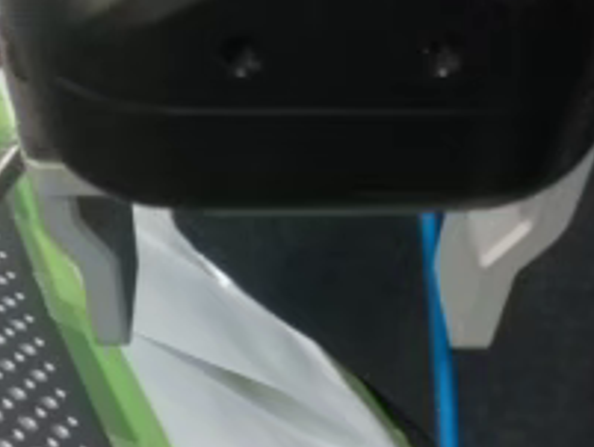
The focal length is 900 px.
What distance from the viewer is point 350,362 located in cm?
93.1

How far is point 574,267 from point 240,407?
355 millimetres

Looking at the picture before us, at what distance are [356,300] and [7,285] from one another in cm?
48.5

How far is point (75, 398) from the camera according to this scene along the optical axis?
45.6 cm

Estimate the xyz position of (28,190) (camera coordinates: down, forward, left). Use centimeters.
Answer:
(-2.4, 64.8, 19.7)

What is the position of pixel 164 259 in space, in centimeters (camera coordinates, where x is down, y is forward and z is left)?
(3.3, 82.6, 12.3)

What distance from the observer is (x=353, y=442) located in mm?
763

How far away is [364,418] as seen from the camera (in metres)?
0.82

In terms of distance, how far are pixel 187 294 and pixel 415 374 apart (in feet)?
0.88

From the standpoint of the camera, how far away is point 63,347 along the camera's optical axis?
1.617 ft

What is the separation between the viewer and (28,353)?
18.00 inches

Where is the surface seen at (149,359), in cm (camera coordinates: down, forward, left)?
(8.7, 56.6, 9.5)

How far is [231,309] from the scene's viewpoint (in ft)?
2.79

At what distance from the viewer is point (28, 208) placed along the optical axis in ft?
2.03

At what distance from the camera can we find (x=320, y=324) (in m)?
0.94
